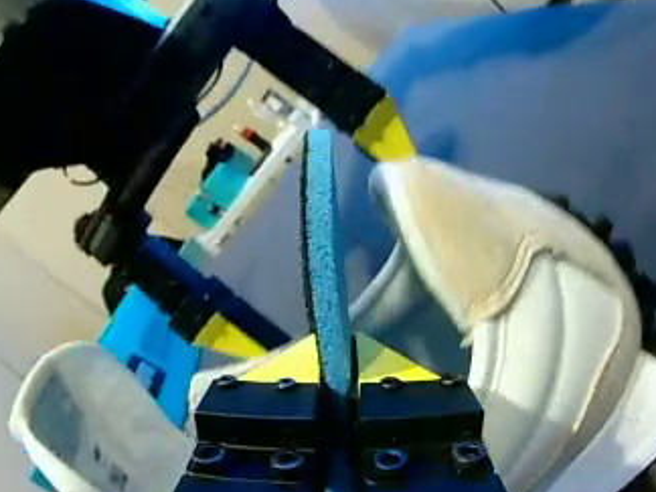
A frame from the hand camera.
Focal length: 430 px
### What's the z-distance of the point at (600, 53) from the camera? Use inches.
Looking through the camera, the point at (600, 53) is about 9.2 inches away.

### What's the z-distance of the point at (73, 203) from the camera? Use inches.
Looking through the camera, the point at (73, 203) is about 99.5 inches away.

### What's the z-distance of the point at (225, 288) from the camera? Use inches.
Looking through the camera, the point at (225, 288) is about 7.2 inches away.

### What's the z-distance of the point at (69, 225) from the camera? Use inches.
Looking through the camera, the point at (69, 225) is about 97.3 inches away.

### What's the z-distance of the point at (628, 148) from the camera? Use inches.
Looking through the camera, the point at (628, 148) is about 7.1 inches away.

